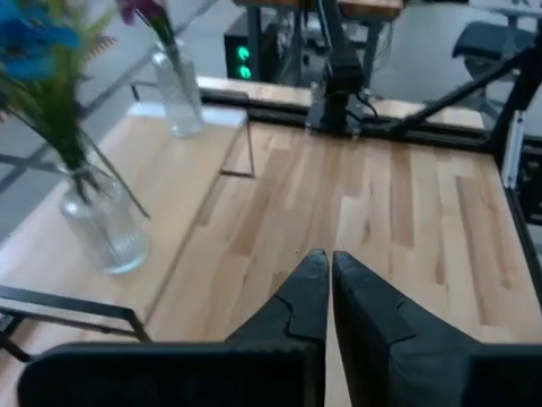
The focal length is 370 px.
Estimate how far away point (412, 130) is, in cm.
84.1
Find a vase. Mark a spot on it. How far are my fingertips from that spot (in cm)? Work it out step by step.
Where the fingertips would meet: pixel (333, 270), depth ≈ 11.0 cm
Vase: pixel (95, 205), depth ≈ 33.1 cm
Forward = object depth - fingertip depth = 33.1 - 11.0 = 22.1 cm
Right of the fingertips ≈ -19.6 cm
Down from the fingertips ≈ -2.0 cm
Straight-line distance = √(forward² + right² + down²) = √(22.1² + (-19.6)² + (-2.0)²) = 29.6 cm
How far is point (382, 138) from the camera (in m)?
0.836
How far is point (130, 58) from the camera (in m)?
2.901
